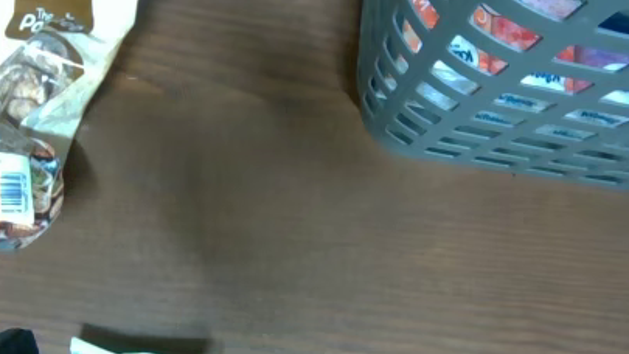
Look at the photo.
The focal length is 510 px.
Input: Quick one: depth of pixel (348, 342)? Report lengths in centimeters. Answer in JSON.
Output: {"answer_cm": 32.4}
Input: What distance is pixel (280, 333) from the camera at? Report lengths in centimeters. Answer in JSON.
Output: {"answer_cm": 31.7}
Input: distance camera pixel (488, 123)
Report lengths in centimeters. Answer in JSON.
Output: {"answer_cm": 26.3}
